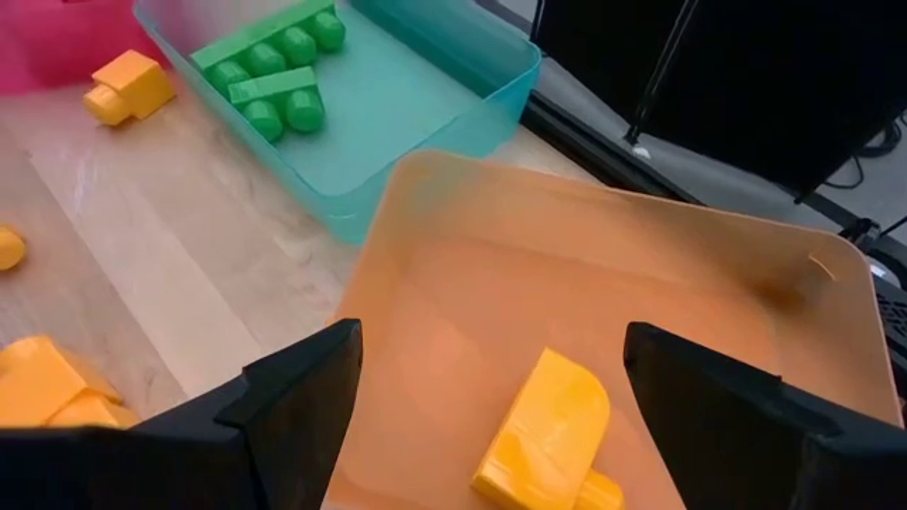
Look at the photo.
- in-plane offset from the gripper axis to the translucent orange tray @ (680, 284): 0.134 m to the right / 0.064 m down
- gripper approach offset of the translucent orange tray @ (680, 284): 0.174 m
